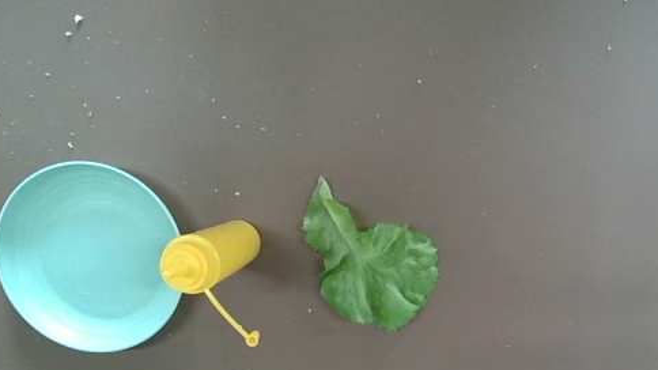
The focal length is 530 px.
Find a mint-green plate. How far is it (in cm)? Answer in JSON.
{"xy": [80, 255], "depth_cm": 55.5}
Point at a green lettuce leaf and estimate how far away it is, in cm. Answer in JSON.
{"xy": [375, 270], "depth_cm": 54.3}
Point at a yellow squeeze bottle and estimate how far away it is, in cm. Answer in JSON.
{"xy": [210, 257], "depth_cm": 41.1}
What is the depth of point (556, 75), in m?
0.515
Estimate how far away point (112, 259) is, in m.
0.555
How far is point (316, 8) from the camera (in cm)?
50.9
